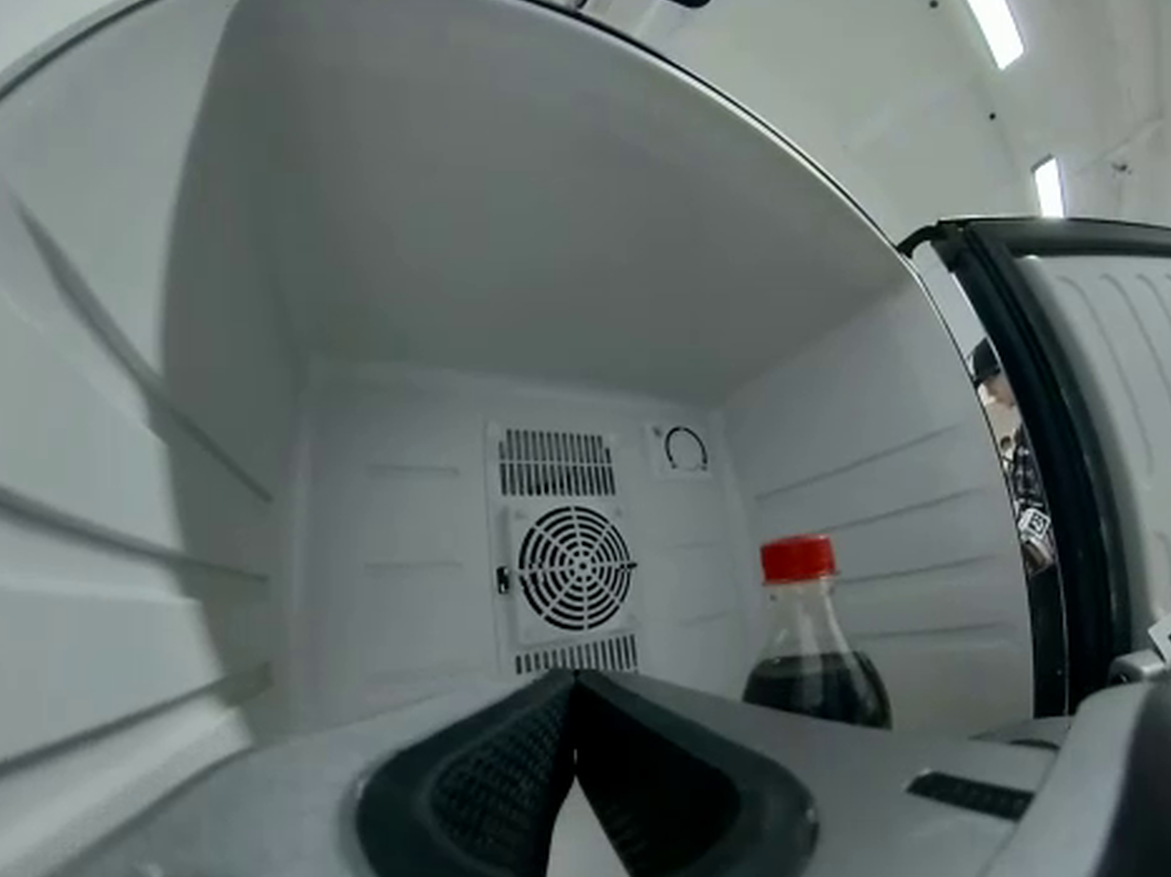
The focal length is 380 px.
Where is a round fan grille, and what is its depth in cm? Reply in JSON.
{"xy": [575, 567], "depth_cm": 23.8}
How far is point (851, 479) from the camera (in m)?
0.229
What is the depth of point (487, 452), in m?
0.239
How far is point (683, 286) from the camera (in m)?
0.190
